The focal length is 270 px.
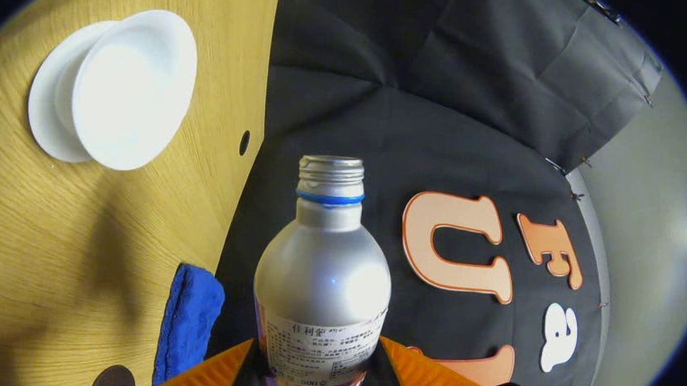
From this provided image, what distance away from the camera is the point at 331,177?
9.3 centimetres

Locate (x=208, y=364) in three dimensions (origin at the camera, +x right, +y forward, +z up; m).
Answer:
(-0.061, 0.087, -0.089)

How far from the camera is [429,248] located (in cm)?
54.9

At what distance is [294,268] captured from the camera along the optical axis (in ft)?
0.296

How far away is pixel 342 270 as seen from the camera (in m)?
0.090

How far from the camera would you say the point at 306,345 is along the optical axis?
8.6 cm

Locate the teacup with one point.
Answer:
[135, 89]

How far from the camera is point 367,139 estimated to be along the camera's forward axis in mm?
688

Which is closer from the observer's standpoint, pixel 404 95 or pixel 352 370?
pixel 352 370

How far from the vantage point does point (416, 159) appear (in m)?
0.694

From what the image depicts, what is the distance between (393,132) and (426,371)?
0.694 m

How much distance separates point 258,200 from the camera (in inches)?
21.55

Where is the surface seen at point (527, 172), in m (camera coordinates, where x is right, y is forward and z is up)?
(0.712, 0.854, 0.111)

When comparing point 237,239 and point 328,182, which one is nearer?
point 328,182

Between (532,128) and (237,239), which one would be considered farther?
(532,128)

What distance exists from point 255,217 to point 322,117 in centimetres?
36.4

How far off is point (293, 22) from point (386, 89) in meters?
0.362

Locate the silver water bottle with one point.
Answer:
[321, 283]
